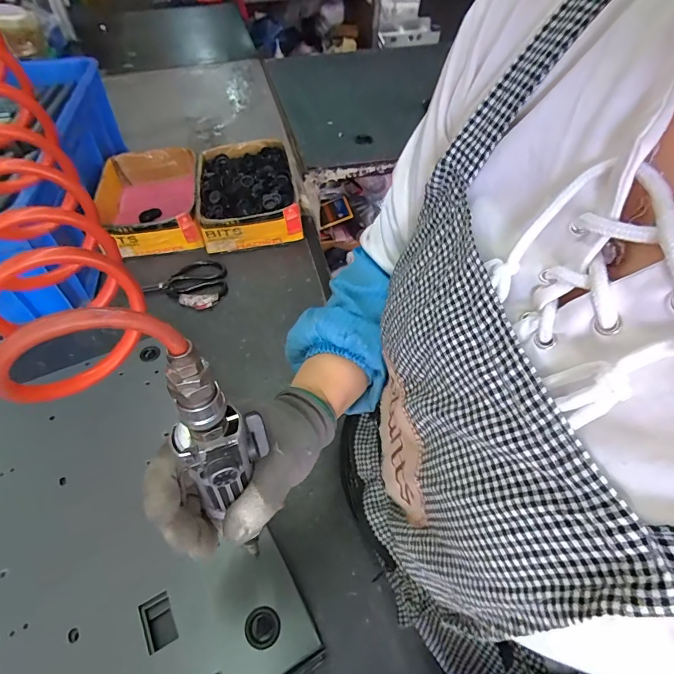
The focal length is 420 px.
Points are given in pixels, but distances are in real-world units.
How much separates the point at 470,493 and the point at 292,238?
2.071 feet

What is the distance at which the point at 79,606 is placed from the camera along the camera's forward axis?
14.75 inches

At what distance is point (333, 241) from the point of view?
1310 mm

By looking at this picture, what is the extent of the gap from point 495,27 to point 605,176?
0.12m

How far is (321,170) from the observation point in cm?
96.6

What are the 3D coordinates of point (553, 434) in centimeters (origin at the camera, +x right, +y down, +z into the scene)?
(8.4, 3.8, 16.7)

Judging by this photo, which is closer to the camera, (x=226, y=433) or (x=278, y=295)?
(x=226, y=433)

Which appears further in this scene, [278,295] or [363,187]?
[363,187]

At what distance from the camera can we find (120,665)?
35.3 cm

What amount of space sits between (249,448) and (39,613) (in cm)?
29.6

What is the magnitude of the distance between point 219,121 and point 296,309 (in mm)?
818

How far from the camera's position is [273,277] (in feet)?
2.34

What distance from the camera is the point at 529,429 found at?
0.18 meters

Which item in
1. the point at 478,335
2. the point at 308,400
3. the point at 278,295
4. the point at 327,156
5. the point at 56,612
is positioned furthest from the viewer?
the point at 327,156

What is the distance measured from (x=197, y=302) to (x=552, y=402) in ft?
1.95

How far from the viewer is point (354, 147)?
3.438 feet

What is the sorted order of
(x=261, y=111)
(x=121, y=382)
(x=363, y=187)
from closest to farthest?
(x=121, y=382) < (x=261, y=111) < (x=363, y=187)

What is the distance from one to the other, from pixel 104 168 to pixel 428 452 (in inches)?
35.51

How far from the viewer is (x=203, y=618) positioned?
1.269 ft

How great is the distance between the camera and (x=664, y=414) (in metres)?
0.14

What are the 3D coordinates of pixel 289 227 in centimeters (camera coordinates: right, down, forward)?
(-8.8, -19.7, 73.9)

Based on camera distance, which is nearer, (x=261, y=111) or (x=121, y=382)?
(x=121, y=382)

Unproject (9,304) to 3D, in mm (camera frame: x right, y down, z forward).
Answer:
(-456, -45, 559)
